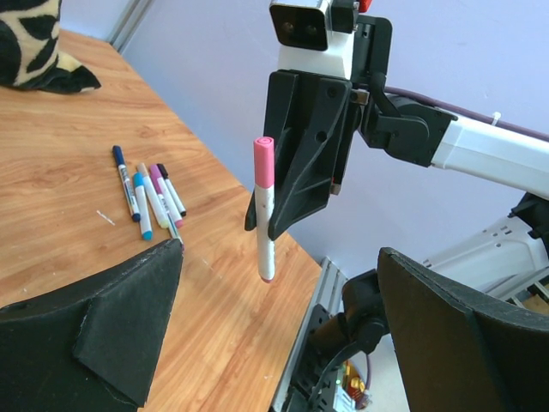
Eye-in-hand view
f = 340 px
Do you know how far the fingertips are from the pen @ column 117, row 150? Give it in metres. ~0.432 m
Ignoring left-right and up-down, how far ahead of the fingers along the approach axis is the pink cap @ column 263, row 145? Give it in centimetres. ~7.3 cm
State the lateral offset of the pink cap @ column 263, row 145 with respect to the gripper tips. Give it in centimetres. 1.0 cm to the left
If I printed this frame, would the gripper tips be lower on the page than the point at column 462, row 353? no
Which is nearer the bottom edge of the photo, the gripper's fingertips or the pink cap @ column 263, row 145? the gripper's fingertips
